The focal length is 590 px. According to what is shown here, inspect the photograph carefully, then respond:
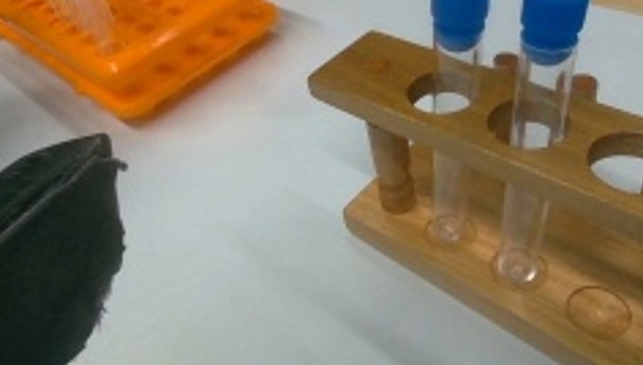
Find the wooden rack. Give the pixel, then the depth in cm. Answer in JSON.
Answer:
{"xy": [587, 208], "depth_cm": 14.6}

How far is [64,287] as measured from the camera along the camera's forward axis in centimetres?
7.5

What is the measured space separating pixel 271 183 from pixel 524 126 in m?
0.157

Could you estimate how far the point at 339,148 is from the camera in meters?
0.303

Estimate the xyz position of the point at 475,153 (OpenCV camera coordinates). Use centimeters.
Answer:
(4.3, -0.8, 16.5)

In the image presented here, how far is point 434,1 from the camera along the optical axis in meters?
0.151

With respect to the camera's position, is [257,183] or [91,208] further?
[257,183]

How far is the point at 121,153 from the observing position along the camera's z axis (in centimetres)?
33.8

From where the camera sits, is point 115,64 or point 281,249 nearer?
point 281,249

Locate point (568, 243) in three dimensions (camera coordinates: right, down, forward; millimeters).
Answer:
(91, 22, 218)

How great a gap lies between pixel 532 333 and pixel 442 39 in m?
0.108

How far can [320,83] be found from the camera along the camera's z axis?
0.200 metres

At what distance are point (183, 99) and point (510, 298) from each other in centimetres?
23.6

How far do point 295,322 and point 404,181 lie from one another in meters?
0.070

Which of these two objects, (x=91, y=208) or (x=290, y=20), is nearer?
(x=91, y=208)

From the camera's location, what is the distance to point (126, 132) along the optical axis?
353 millimetres

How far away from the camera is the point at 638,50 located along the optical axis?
305 millimetres

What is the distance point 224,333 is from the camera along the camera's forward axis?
0.790 ft
